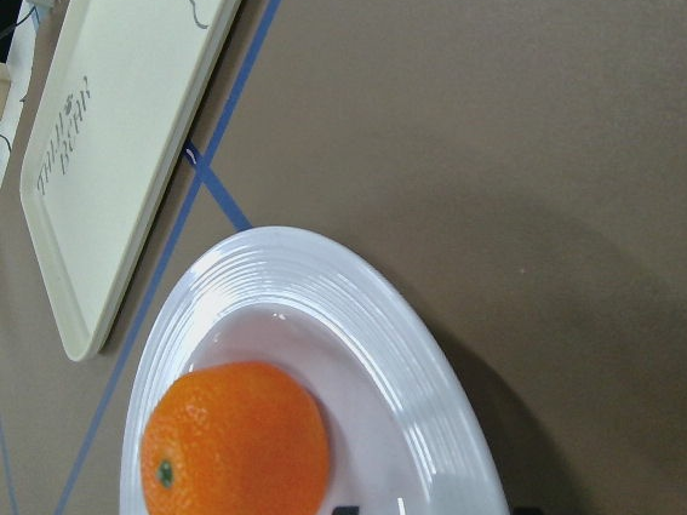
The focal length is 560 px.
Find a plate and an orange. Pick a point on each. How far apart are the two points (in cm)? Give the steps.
Plate: at (284, 297), depth ≈ 20.4 cm
Orange: at (235, 440), depth ≈ 17.7 cm
Offset in the image plane ≈ 4.3 cm
Depth offset = 20.4 − 17.7 = 2.7 cm
Total distance = √(offset in the image plane² + depth offset²) = √(4.3² + 2.7²) = 5.1 cm
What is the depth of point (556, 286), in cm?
16.5
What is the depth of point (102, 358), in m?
0.391
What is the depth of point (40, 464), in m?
0.457
